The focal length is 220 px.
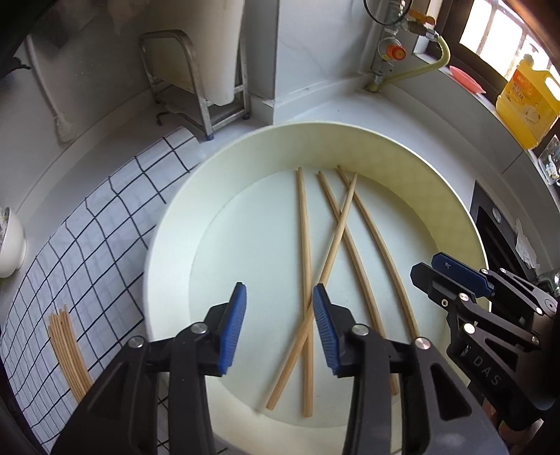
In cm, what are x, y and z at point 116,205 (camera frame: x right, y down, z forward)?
(-21.2, -3.7, 21.8)

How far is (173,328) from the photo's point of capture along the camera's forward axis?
12.3 centimetres

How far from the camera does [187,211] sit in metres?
0.16

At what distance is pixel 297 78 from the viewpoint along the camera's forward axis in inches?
10.05

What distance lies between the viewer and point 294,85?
26.4 centimetres

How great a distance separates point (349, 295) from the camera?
17.3 centimetres

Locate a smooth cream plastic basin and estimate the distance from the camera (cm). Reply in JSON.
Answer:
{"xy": [168, 224], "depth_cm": 13.6}

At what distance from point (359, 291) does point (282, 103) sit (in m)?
0.26

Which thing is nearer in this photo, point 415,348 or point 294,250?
point 415,348

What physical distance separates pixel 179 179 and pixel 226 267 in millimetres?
142

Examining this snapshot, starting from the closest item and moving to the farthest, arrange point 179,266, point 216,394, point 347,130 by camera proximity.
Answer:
point 216,394 < point 179,266 < point 347,130

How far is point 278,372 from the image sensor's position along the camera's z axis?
144 mm

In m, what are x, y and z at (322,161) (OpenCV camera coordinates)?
(0.047, -0.079, 0.220)

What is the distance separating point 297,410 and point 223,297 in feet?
0.38

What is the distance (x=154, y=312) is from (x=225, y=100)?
0.730 ft

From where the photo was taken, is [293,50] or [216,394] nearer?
[216,394]

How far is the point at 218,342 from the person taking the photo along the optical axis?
7.2 cm

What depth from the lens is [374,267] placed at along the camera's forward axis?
0.18 m
